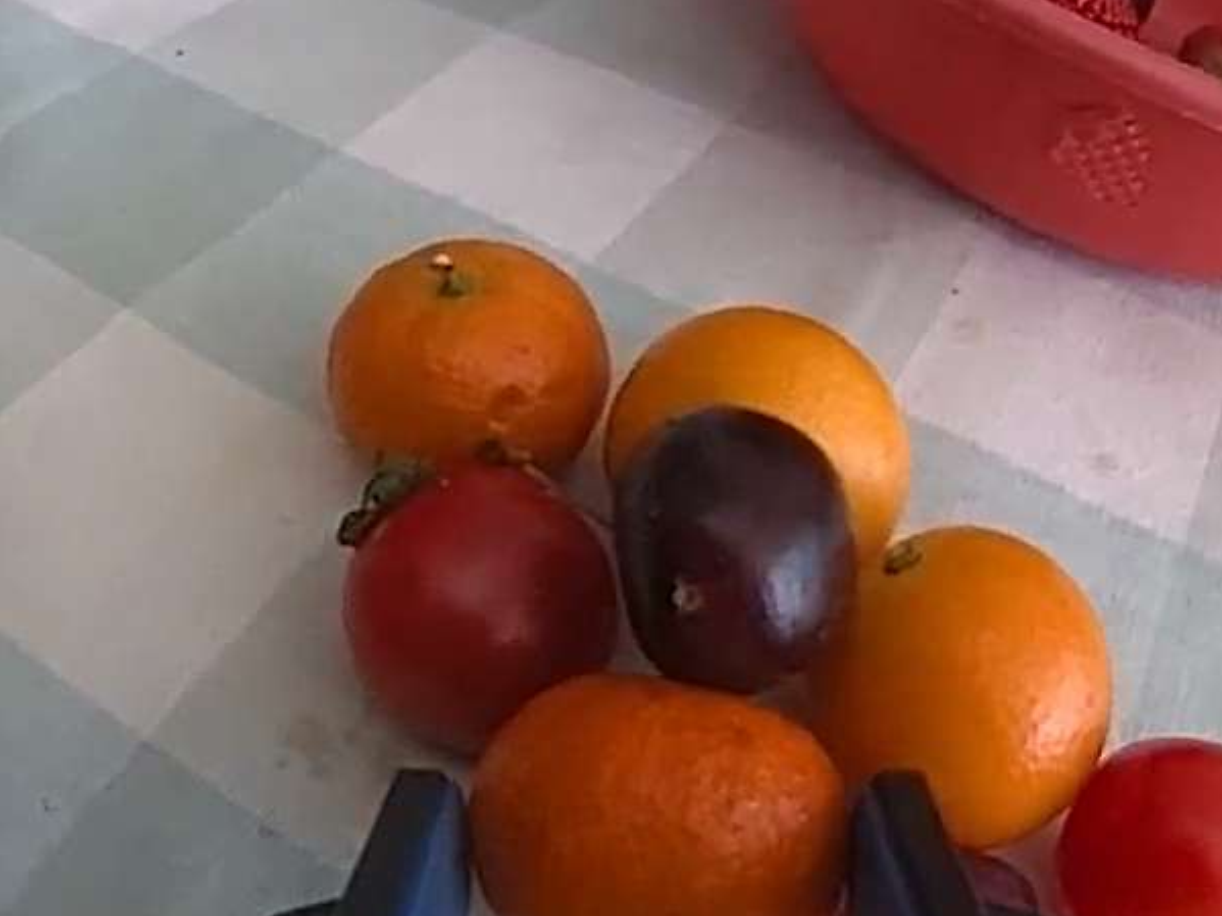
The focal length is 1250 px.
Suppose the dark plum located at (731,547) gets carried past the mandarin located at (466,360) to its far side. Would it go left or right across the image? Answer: left
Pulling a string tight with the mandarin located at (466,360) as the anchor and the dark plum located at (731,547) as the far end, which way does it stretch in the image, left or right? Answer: right
